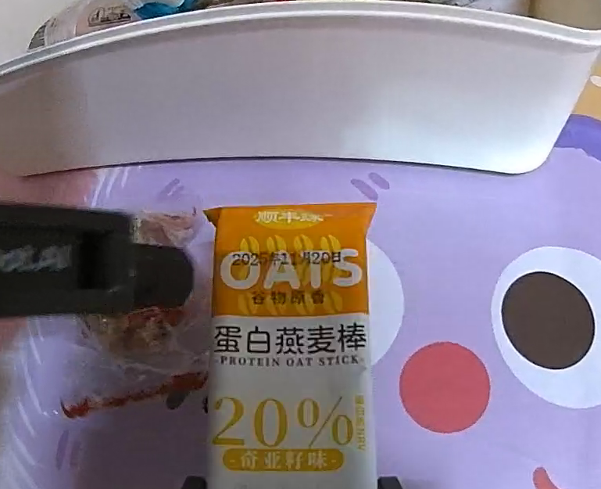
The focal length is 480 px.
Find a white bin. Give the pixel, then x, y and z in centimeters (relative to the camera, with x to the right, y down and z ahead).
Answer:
[290,85], at (-0.3, -5.9, 17.0)

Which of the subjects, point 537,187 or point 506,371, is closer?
point 506,371

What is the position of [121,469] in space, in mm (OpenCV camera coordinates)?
(-69, 82, 157)

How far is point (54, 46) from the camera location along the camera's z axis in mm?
158

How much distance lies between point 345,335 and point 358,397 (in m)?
0.016

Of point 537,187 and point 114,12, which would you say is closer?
point 537,187

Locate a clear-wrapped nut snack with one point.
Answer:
(141, 359)

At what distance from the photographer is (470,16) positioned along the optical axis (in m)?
0.127

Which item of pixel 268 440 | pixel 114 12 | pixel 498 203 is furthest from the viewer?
pixel 114 12

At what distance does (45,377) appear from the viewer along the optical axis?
0.182 m

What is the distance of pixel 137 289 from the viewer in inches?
3.76

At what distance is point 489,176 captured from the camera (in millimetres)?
199

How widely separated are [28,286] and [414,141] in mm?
156

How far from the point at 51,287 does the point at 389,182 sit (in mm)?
155

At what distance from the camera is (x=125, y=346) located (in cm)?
17.9

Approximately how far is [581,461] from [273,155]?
0.176 metres

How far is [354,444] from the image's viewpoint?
0.106m

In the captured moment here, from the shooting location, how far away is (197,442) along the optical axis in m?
0.159

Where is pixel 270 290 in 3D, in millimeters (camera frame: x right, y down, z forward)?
(-8, 12, 125)
